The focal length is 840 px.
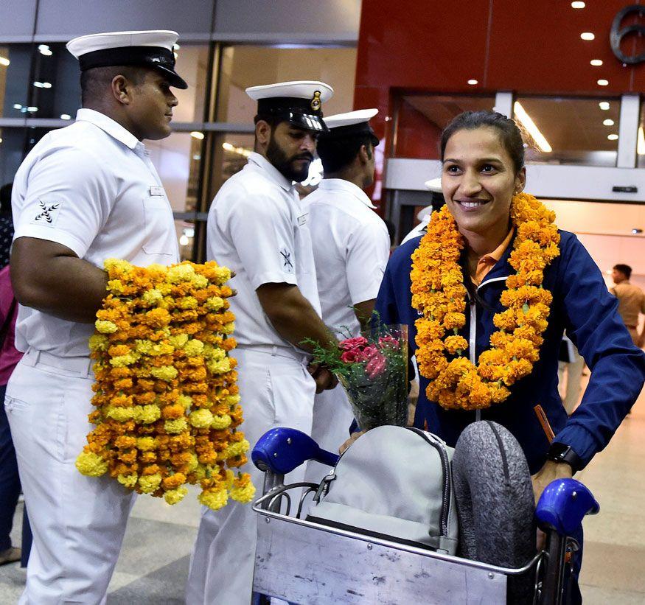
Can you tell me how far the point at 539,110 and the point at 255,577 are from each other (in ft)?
27.7

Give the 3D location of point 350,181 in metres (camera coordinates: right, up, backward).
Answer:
(0.13, 0.57, -3.94)

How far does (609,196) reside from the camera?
29.1 ft

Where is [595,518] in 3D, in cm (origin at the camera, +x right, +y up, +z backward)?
(174, -137, -533)

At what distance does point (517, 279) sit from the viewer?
206 centimetres

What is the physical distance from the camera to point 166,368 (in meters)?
2.21

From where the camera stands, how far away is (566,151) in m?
9.08

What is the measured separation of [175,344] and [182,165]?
27.6ft

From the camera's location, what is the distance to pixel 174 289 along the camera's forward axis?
2258 mm

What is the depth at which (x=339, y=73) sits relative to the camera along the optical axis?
9852 mm

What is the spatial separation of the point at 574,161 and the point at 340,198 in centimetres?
603

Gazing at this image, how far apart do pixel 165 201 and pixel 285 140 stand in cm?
91

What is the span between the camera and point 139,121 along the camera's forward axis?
259cm

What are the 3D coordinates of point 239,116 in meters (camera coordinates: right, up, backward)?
(-1.00, 2.27, -10.22)

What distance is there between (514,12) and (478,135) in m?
7.68

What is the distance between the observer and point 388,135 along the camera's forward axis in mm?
9516

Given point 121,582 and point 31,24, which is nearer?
point 121,582

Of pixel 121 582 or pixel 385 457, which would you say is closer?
pixel 385 457

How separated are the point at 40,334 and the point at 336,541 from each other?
1.19 metres

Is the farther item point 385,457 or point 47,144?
point 47,144

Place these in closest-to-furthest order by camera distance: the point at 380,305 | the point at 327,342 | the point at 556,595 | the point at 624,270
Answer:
the point at 556,595 < the point at 380,305 < the point at 327,342 < the point at 624,270

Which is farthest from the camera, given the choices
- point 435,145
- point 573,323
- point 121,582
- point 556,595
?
point 435,145

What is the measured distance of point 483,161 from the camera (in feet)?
6.81
